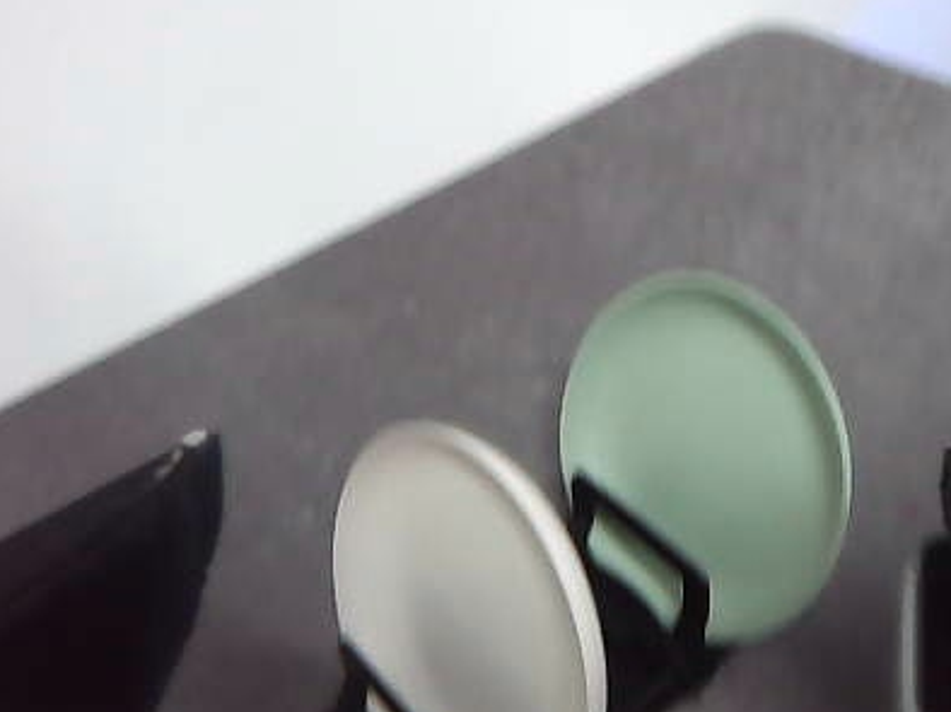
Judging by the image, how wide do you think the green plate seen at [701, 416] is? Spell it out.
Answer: One hundred ninety-three millimetres.
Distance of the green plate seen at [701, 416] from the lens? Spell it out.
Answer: Six hundred thirty-eight millimetres.
